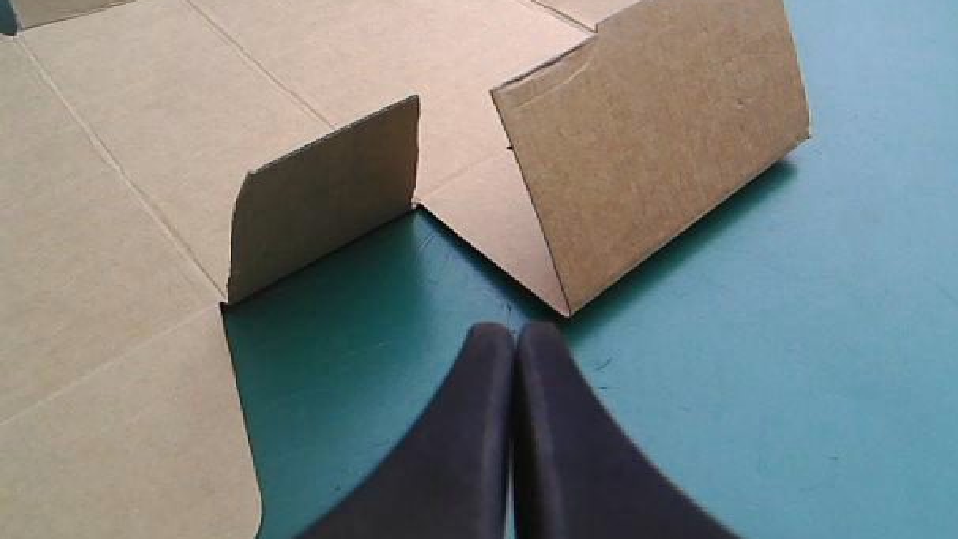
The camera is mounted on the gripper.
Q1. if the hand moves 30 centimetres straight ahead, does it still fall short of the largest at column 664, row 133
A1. No.

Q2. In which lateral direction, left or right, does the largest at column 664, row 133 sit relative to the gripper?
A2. right

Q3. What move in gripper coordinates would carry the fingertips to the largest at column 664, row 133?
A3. Right by 6.8 centimetres, down by 3.0 centimetres and forward by 22.0 centimetres.

